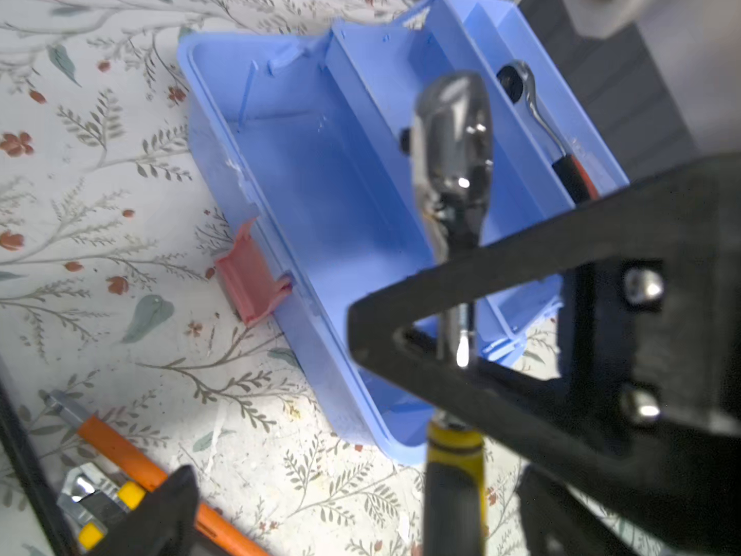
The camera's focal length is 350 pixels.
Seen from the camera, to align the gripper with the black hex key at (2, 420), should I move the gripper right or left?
Left.
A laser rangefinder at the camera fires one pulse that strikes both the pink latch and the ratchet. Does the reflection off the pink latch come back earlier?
No.
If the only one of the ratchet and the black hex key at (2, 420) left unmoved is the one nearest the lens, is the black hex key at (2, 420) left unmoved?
No.
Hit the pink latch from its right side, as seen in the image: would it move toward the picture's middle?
No.
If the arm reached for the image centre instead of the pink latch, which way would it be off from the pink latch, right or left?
Right.
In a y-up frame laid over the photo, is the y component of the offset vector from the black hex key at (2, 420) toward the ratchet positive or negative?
Positive.
